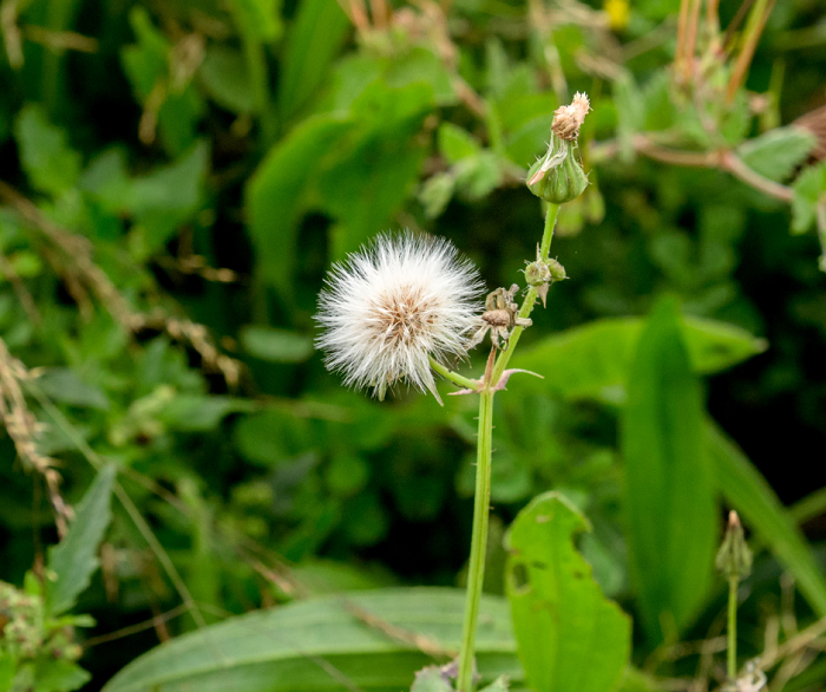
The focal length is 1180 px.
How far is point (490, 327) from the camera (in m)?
0.196
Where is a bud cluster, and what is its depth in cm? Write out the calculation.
Pixel: (562, 157)
Edges: (551, 202), (577, 93)
Size in the image = √((577 - 551)² + (202 - 93)²) = 112 px
Physical size ≈ 1.8 cm
Depth = focal length · physical size / size in the image = 1180 · 1.8 / 112 = 19.0 cm
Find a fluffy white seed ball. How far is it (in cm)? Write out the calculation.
Pixel: (398, 311)
Edges: (327, 367), (466, 259)
Size in the image = √((466 - 327)² + (367 - 259)²) = 176 px
Physical size ≈ 3.1 cm
Depth = focal length · physical size / size in the image = 1180 · 3.1 / 176 = 20.8 cm
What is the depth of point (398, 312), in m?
0.209
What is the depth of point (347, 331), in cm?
21.1
